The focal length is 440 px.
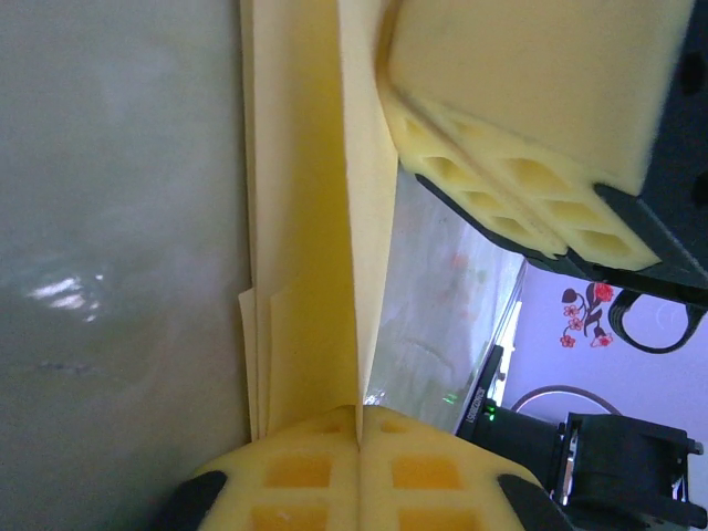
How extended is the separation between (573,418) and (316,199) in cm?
35.6

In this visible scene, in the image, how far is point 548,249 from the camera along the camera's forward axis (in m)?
0.10

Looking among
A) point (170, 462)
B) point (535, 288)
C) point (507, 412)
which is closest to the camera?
point (170, 462)

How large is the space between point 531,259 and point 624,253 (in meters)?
0.03

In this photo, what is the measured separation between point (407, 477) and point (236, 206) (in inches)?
2.03

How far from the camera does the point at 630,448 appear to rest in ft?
0.99

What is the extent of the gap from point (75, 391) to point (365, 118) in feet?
0.18

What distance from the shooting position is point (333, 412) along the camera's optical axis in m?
0.09

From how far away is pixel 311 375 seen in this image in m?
0.08

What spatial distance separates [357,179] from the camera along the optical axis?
0.07 metres

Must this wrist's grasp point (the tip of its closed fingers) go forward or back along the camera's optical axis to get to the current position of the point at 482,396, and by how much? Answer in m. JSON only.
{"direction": "forward", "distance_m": 0.280}

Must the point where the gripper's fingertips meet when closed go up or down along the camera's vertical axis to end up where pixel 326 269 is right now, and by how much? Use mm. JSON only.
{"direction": "up", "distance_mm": 29}

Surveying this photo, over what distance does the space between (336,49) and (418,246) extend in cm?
8.7

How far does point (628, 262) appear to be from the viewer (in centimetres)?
8.0

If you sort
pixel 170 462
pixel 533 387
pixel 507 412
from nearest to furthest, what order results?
pixel 170 462, pixel 507 412, pixel 533 387

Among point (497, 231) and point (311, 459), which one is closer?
point (311, 459)

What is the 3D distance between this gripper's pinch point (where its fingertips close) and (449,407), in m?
0.20

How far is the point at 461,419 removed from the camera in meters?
0.34

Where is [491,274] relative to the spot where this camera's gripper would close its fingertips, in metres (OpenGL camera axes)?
(0.097, 0.023, -0.213)

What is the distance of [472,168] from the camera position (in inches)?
3.04

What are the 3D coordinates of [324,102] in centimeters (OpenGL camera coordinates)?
(-0.4, 2.4, -6.4)

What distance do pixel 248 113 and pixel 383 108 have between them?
0.03 m

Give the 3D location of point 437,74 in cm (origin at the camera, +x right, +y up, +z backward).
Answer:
(1.2, 2.8, -6.4)

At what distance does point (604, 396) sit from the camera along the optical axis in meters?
0.62

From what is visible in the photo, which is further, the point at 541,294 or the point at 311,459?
the point at 541,294

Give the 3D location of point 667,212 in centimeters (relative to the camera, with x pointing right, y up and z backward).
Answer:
(4.5, 0.8, -6.2)
